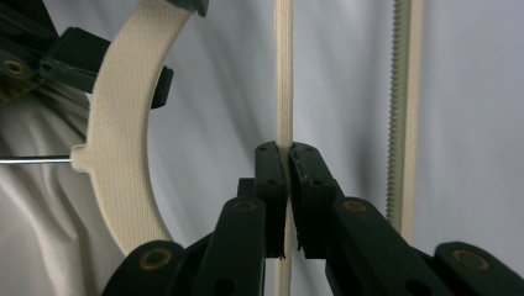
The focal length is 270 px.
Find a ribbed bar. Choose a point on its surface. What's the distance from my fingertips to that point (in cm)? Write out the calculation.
Where the fingertips would meet: pixel (283, 163), depth ≈ 11.2 cm
Ribbed bar: pixel (403, 93), depth ≈ 12.6 cm
Forward = object depth - fingertip depth = 12.6 - 11.2 = 1.4 cm
Right of the fingertips ≈ 5.8 cm
Down from the fingertips ≈ -3.2 cm
Straight-line distance = √(forward² + right² + down²) = √(1.4² + 5.8² + (-3.2)²) = 6.8 cm
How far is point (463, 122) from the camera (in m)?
0.133
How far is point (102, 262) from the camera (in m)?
0.232
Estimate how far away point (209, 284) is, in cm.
4.7
